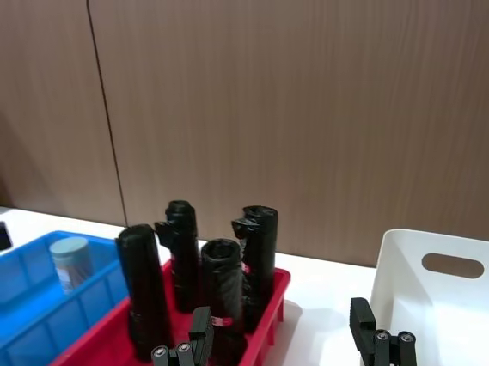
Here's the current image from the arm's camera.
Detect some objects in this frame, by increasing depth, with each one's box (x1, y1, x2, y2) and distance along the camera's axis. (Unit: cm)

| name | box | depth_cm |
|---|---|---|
| black wrapped bottle | [115, 224, 174, 362] | 38.1 |
| black wrapped bottle | [232, 206, 278, 332] | 40.6 |
| black wrapped bottle | [155, 200, 202, 313] | 43.6 |

